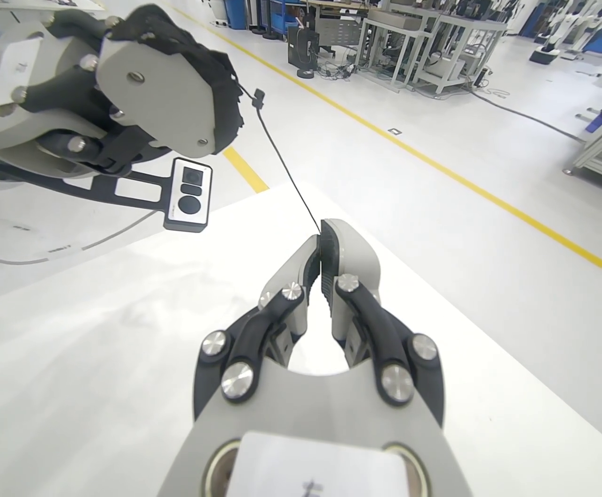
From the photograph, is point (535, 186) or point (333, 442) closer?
point (333, 442)

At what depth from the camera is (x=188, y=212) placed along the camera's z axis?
190 millimetres

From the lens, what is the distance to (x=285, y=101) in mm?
2405

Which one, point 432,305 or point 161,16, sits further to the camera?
point 432,305

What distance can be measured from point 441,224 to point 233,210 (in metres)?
1.446

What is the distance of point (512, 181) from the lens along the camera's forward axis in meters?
1.879

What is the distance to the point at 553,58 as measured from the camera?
14.246ft

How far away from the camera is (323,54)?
3.649m

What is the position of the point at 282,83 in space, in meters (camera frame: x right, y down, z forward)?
(-0.478, -1.937, 2.729)

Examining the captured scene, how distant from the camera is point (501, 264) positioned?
1280 millimetres

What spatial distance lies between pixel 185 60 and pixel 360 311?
124 mm

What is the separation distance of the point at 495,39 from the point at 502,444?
15.827 ft

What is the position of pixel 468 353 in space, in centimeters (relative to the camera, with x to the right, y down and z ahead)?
(22.0, 17.9, 31.0)

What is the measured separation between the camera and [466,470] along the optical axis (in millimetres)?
234

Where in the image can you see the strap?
[287, 169]

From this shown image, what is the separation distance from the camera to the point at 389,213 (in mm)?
1462

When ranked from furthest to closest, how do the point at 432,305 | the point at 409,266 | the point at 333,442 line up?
the point at 409,266 > the point at 432,305 > the point at 333,442

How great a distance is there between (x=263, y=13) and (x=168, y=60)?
5.572 metres
